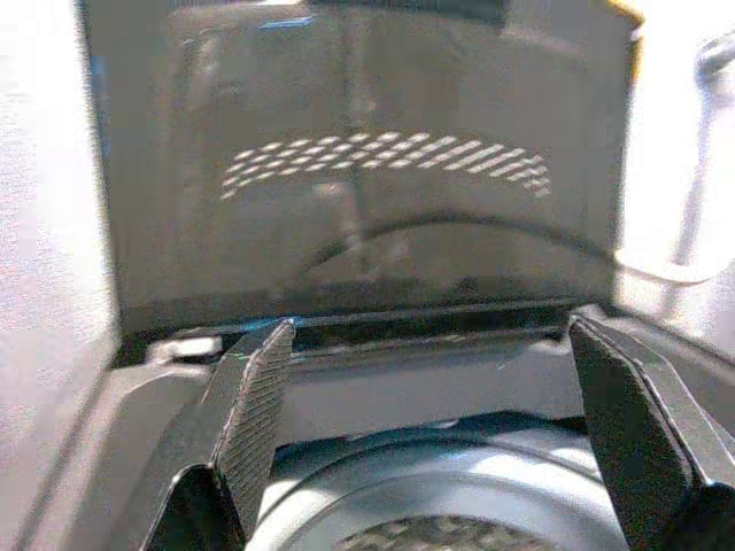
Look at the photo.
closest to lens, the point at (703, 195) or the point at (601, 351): the point at (601, 351)
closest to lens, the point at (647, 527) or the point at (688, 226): the point at (647, 527)
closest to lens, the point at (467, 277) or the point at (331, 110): the point at (331, 110)
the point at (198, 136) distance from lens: 320mm
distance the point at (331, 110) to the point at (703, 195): 608mm
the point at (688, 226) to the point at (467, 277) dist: 464mm
